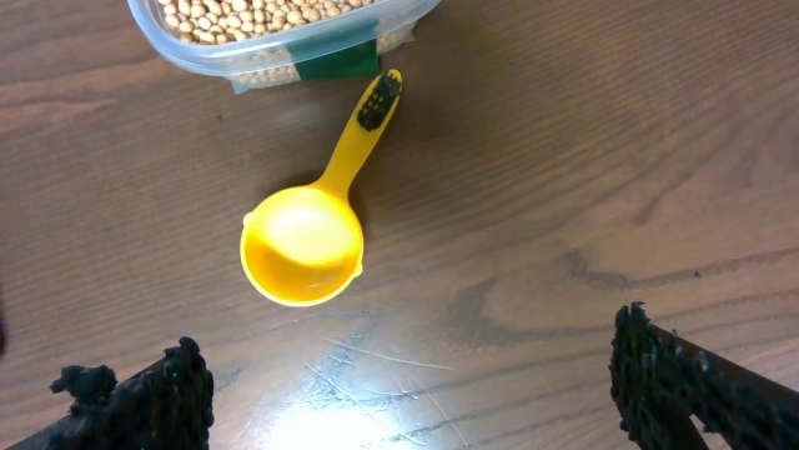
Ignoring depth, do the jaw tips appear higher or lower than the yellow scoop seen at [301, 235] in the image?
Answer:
The jaw tips are lower in the image.
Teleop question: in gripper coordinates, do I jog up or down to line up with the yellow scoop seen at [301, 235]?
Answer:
Move the gripper down.
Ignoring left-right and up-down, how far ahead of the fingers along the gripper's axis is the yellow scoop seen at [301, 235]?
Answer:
131 millimeters or so.
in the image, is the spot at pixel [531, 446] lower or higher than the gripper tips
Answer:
In the image, the spot at pixel [531, 446] appears lower than the gripper tips.
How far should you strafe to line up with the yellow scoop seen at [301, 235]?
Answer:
Around 53 millimeters left.
